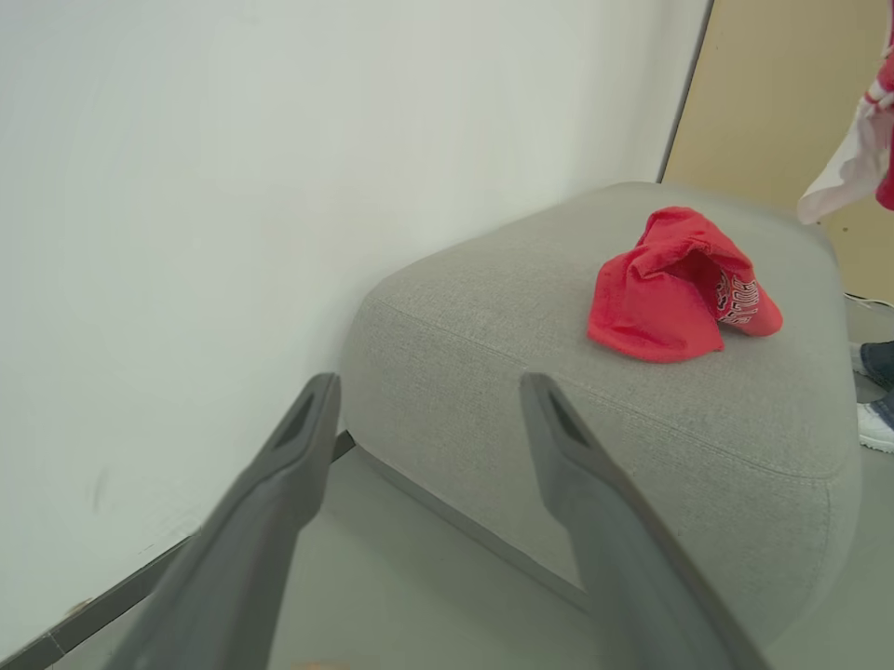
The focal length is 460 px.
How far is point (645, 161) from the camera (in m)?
1.621
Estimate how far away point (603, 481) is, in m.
0.075
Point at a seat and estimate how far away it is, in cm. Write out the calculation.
Location: (496, 307)
Edges: (354, 315), (859, 454)
Apparent span = sqrt((859 - 354)**2 + (454 - 315)**2) = 524 px
Real span ~ 54.1 cm
Depth = focal length * real span / apparent span = 460 * 54.1 / 524 = 47.5 cm
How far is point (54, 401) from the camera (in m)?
0.392
